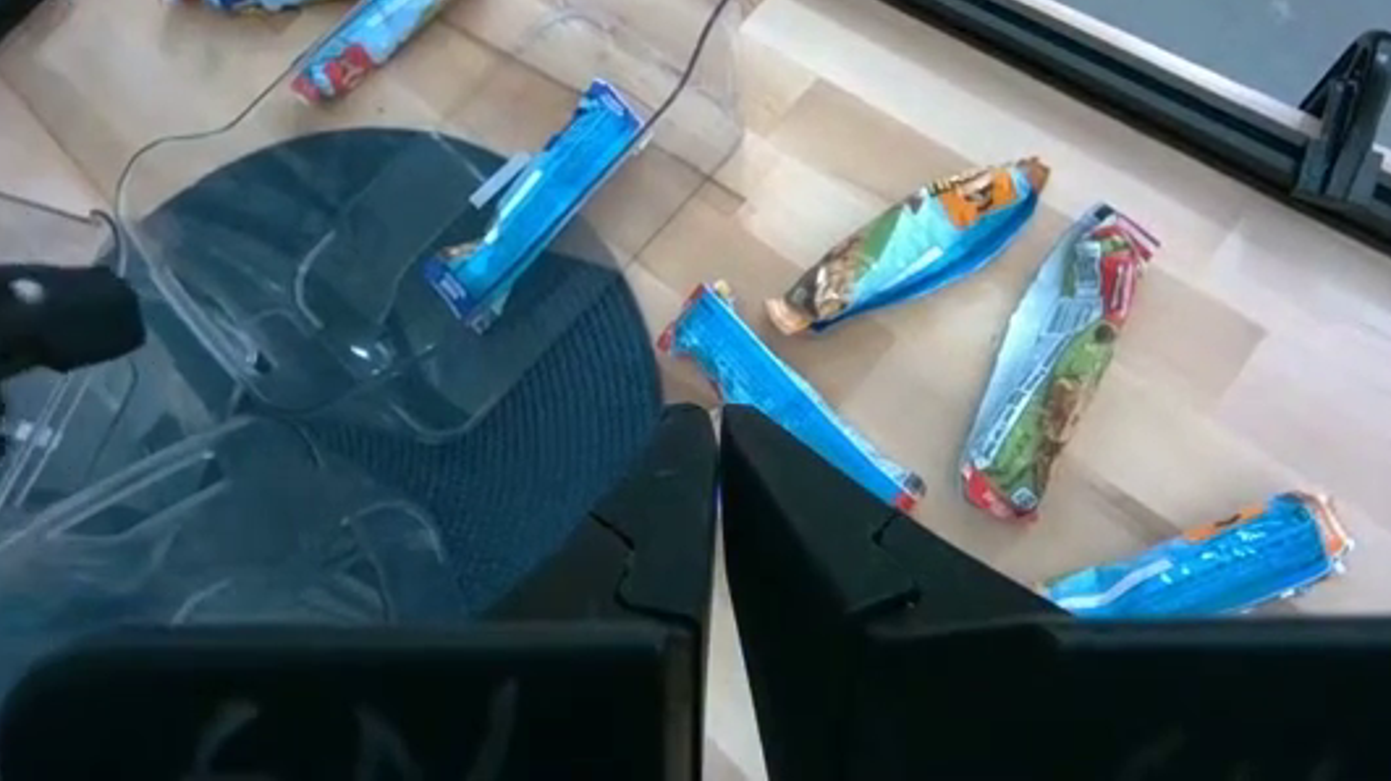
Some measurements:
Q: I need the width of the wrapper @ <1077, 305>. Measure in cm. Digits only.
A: 4.0
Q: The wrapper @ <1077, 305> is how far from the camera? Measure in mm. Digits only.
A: 339
